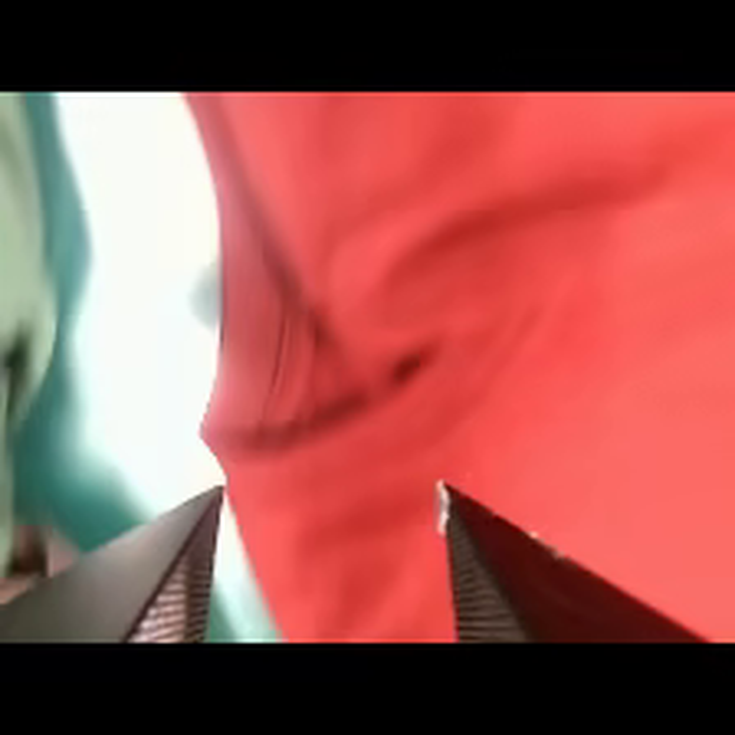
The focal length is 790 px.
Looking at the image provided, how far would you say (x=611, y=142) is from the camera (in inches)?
9.59

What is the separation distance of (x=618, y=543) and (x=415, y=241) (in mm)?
135

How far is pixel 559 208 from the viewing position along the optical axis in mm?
248

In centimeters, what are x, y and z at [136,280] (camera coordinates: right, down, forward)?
(-6.4, -3.1, 24.4)

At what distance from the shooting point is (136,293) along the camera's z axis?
245 mm

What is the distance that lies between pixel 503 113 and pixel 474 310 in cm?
6.1

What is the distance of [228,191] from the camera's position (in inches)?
9.37

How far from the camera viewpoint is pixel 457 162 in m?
0.242

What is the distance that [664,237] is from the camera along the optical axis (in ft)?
0.833

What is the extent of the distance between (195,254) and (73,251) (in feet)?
0.120

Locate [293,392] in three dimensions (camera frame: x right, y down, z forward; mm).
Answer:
(-16, 4, 258)

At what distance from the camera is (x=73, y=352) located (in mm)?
249

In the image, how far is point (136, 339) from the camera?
249mm

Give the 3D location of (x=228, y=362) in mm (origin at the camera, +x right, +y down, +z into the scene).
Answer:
(-37, -6, 253)

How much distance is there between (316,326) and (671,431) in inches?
5.11

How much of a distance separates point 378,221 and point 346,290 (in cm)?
2.4

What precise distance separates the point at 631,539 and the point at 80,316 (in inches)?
8.13

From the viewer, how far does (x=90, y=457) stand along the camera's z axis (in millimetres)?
258
